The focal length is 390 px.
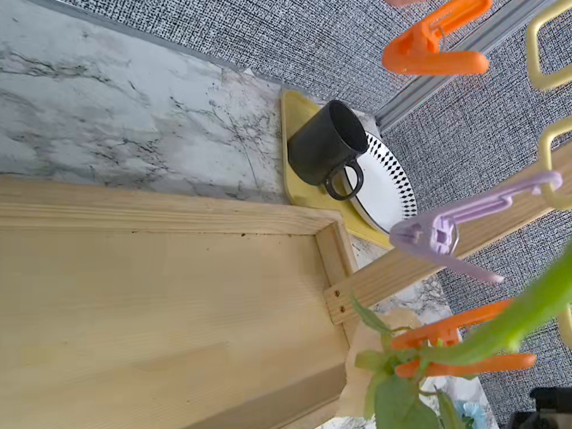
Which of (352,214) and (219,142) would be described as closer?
(219,142)

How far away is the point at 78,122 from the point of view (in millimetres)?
438

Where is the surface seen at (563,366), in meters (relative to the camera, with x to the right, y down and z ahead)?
(0.540, 0.279, 0.623)

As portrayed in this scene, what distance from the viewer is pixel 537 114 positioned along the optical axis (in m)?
0.666

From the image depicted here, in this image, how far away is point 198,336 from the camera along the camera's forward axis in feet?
1.321

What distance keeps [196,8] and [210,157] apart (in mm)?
181

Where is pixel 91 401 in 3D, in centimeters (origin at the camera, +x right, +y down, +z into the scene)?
(-14.0, 13.5, 33.4)

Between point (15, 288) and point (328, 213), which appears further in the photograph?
point (328, 213)

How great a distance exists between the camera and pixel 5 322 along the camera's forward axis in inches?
13.00

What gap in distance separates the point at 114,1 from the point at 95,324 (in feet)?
1.133

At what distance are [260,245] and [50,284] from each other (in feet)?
0.660

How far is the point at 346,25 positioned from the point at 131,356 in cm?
53.7

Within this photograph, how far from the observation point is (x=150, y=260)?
16.16 inches

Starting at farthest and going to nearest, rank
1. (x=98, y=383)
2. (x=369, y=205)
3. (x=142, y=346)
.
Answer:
(x=369, y=205), (x=142, y=346), (x=98, y=383)

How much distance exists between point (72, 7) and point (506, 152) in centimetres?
68.5

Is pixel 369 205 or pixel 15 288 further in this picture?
pixel 369 205

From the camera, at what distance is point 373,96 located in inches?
32.83

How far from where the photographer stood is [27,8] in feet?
1.515

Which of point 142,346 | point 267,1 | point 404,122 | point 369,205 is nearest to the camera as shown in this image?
point 142,346

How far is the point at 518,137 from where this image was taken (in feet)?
2.268

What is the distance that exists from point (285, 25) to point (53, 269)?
0.432m

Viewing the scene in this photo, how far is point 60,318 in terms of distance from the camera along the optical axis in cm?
34.9

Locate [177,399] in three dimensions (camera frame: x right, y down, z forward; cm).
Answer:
(-9.0, 15.4, 36.6)
